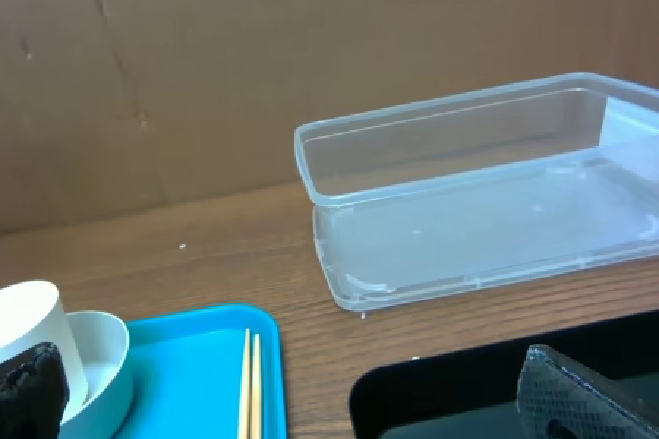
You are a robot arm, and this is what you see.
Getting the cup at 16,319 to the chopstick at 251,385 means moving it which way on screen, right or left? Right.
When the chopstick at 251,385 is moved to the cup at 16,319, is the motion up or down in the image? Up.
